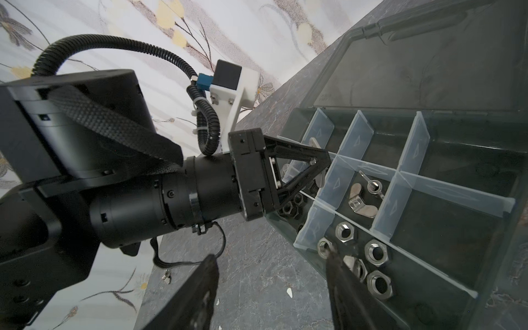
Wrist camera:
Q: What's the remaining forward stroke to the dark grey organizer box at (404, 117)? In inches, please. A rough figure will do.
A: 6
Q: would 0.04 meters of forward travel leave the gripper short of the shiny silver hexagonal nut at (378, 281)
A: yes
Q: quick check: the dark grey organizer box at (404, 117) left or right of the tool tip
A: right
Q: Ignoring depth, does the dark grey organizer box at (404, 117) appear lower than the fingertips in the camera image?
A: no
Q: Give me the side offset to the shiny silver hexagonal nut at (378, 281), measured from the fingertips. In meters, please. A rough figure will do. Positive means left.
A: -0.12
